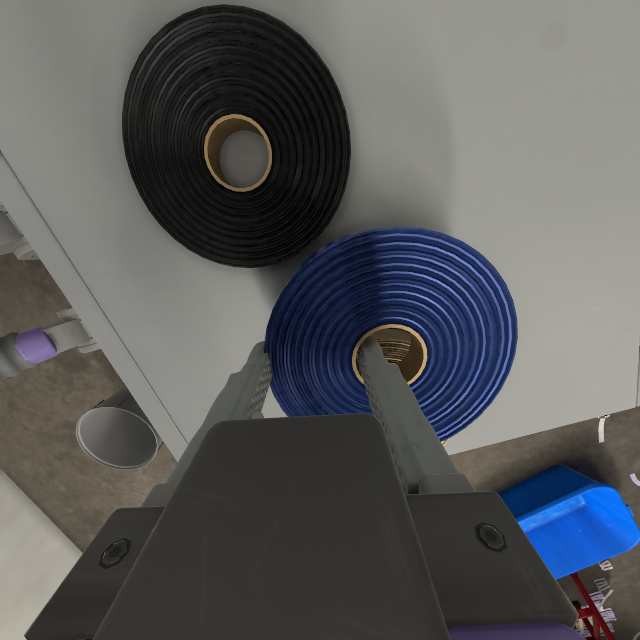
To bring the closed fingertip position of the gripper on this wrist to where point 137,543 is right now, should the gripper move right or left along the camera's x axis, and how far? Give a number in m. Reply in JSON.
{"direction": "left", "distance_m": 0.031}

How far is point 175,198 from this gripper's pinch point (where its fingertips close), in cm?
13.5

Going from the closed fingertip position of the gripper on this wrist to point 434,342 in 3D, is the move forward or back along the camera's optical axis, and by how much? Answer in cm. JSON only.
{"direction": "back", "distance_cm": 1.9}

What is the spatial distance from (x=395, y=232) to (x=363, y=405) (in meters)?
0.10

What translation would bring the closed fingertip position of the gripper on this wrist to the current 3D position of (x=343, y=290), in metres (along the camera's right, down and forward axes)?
(0.015, -0.034, -0.030)

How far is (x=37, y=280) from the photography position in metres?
0.93

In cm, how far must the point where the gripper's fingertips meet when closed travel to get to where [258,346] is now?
3.5

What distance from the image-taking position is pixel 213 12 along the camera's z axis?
146mm

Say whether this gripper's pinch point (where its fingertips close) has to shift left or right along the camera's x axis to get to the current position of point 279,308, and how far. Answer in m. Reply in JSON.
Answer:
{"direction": "left", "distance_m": 0.019}

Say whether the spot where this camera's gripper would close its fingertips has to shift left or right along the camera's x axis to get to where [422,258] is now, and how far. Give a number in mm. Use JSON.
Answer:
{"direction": "right", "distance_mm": 53}

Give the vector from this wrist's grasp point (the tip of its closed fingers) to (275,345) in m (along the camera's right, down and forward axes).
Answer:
(-0.022, -0.005, -0.019)

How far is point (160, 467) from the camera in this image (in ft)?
3.97

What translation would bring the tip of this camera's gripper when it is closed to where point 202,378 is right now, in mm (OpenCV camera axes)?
(-104, 34, 78)

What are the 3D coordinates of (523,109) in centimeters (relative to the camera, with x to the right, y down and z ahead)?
(13.5, -13.9, 17.9)

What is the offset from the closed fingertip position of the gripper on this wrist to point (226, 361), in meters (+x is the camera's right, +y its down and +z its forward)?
(-0.080, 0.018, 0.072)

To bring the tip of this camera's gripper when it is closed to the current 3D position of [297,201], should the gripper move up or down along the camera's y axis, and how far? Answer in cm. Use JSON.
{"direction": "up", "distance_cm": 9.7}

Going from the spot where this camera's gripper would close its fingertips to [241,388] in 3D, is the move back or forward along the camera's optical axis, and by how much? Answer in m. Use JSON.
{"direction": "back", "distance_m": 0.052}

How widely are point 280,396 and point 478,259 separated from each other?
0.13m

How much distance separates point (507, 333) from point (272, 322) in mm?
127

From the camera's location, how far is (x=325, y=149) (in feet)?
0.55
